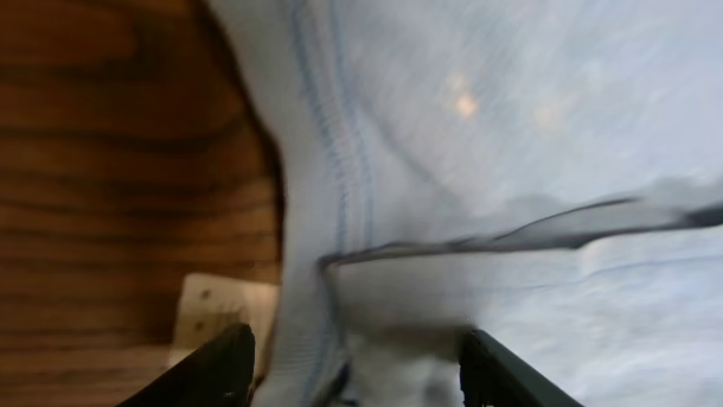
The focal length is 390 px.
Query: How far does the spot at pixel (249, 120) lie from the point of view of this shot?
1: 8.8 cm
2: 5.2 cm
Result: 1
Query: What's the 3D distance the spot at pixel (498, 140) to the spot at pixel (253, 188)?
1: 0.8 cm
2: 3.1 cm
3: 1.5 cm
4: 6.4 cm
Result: 4
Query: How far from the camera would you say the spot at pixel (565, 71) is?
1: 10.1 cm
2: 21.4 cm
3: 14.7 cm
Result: 1
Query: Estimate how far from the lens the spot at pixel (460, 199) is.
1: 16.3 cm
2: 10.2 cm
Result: 2
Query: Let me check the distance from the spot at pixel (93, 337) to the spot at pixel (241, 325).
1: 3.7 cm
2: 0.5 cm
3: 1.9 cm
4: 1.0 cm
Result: 1
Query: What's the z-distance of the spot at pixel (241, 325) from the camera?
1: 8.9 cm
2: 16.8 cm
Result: 1
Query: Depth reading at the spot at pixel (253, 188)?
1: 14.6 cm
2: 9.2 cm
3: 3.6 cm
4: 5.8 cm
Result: 2
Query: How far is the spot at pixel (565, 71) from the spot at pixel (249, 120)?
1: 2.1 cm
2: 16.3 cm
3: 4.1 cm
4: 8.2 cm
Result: 4
